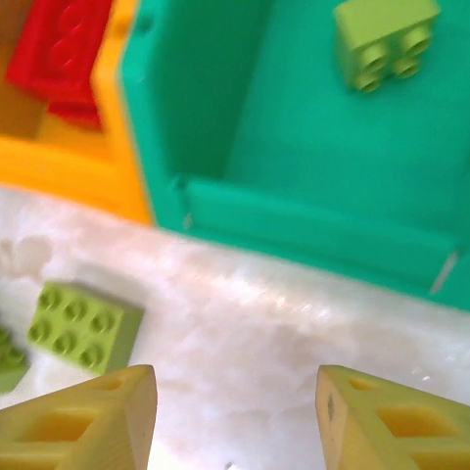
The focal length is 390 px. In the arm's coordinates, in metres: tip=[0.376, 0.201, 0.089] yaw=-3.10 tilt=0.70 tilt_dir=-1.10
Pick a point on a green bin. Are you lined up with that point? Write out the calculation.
Green bin: pixel (312, 235)
Where the gripper would land, going straight down: (295, 350)
Error right in the picture ≈ 0.015 m
Error up in the picture ≈ 0.042 m
Picture right, in the arm's axes = (cos(yaw), sin(yaw)) = (cos(-3.10), sin(-3.10)) = (-0.999, -0.042)
Picture up, in the arm's axes = (-sin(yaw), cos(yaw)) = (0.042, -0.999)
Move = error right × picture right + error up × picture up = 0.015 × (-0.999, -0.042) + 0.042 × (0.042, -0.999) = (-0.013, -0.043) m
Target = tip + move = (0.376, 0.201) + (-0.013, -0.043) = (0.363, 0.158) m
Length of the move = √((-0.013)² + (-0.043)²) = 0.045 m
Lined up (within 0.02 m)? 0.045 ≥ 0.02, so no
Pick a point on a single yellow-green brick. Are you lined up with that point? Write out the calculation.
Single yellow-green brick: pixel (386, 39)
Where the gripper would land, going straight down: (295, 350)
Error right in the picture ≈ 0.043 m
Error up in the picture ≈ 0.113 m
Picture right, in the arm's axes = (cos(yaw), sin(yaw)) = (cos(-3.10), sin(-3.10)) = (-0.999, -0.042)
Picture up, in the arm's axes = (-sin(yaw), cos(yaw)) = (0.042, -0.999)
Move = error right × picture right + error up × picture up = 0.043 × (-0.999, -0.042) + 0.113 × (0.042, -0.999) = (-0.038, -0.115) m
Target = tip + move = (0.376, 0.201) + (-0.038, -0.115) = (0.338, 0.086) m
Length of the move = √((-0.038)² + (-0.115)²) = 0.121 m
Lined up (within 0.02 m)? 0.121 ≥ 0.02, so no
